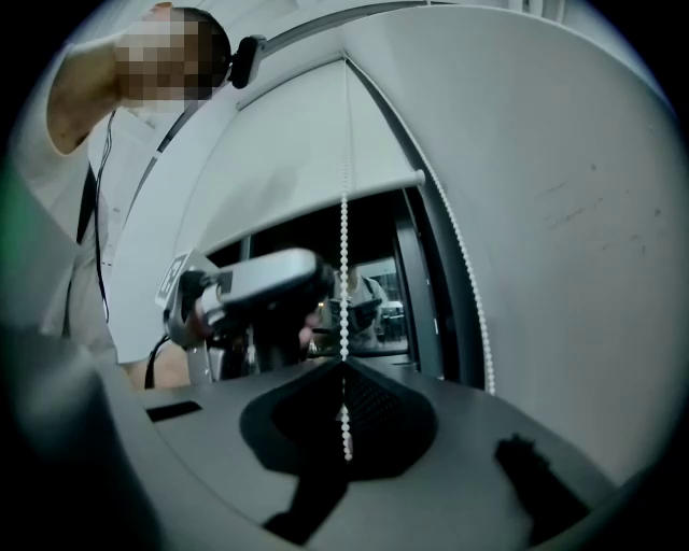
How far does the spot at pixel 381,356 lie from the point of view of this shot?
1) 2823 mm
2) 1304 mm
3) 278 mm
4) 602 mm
3)
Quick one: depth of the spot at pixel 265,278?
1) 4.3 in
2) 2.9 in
1)
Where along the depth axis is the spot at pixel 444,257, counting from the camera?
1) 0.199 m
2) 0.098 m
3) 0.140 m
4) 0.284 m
1)
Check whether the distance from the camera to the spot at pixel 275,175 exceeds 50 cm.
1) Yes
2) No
2)
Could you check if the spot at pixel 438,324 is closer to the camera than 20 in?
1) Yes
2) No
1)
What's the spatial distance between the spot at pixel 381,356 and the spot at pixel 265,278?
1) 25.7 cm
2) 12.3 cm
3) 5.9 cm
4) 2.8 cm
1)
